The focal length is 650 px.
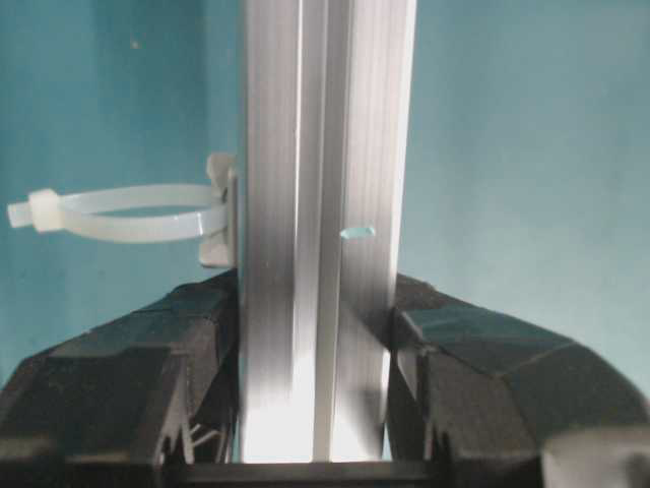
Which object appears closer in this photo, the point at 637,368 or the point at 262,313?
the point at 262,313

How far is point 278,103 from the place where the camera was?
11.3cm

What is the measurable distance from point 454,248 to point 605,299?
0.089 m

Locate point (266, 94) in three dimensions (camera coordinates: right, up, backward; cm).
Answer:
(-0.8, 2.5, -11.2)

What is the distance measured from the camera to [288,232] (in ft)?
0.385

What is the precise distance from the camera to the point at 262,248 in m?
0.117

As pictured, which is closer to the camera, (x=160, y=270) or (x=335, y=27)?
(x=335, y=27)

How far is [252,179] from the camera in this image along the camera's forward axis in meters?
0.115

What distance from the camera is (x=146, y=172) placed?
336 mm

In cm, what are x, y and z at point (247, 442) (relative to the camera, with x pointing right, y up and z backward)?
(-1.3, -3.9, -12.5)

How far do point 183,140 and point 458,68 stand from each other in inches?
5.65

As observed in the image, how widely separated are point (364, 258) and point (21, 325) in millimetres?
296

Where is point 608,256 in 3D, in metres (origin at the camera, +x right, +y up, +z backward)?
(0.159, -0.009, -0.348)

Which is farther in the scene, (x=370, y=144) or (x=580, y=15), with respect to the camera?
(x=580, y=15)

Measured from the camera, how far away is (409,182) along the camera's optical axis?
0.339m

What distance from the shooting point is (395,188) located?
11.8 centimetres

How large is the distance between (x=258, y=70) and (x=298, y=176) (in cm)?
2.0

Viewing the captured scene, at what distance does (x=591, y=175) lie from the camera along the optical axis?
0.336 meters

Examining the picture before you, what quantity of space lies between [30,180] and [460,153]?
22.3 cm

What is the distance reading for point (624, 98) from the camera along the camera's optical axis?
32.4 cm

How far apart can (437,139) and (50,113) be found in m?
0.197
